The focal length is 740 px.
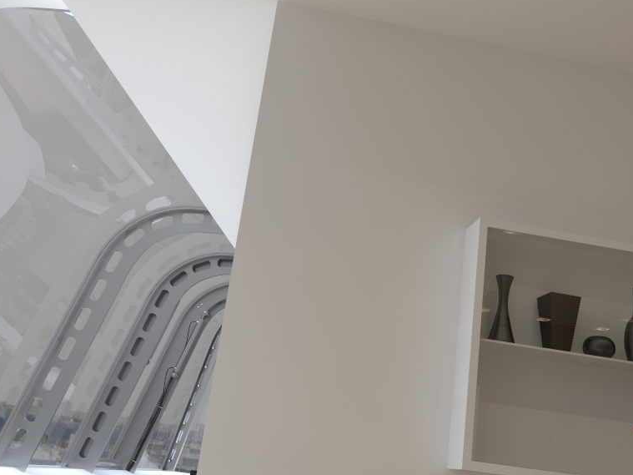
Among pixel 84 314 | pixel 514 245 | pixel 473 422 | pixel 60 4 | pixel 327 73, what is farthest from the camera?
pixel 84 314

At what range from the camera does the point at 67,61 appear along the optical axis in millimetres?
4600

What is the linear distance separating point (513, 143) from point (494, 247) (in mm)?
564

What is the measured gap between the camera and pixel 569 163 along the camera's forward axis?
309 centimetres

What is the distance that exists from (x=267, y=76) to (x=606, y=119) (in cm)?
147

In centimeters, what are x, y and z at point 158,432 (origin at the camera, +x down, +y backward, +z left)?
(277, -1052, 223)

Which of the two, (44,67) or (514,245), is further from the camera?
(44,67)

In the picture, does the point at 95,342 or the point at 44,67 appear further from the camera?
the point at 95,342

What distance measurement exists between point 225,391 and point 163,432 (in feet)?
28.0

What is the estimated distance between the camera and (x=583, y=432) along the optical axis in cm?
261

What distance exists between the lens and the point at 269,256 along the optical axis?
2812 millimetres

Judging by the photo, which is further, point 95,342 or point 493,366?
point 95,342

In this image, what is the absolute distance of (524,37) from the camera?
312cm

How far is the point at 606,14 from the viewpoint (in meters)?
2.90

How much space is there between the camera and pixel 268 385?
268cm

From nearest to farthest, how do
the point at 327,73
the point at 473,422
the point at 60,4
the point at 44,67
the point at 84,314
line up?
1. the point at 473,422
2. the point at 327,73
3. the point at 60,4
4. the point at 44,67
5. the point at 84,314

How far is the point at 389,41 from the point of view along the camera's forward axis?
3143mm

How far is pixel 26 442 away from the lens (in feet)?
21.4

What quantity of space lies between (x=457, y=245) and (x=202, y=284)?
6.78 m

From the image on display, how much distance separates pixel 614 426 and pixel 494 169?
110 centimetres

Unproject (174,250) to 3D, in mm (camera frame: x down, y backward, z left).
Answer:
(136, -8057, 1534)

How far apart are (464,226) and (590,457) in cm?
98

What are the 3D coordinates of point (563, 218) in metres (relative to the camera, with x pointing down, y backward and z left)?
(-0.08, -3.02, -1.02)
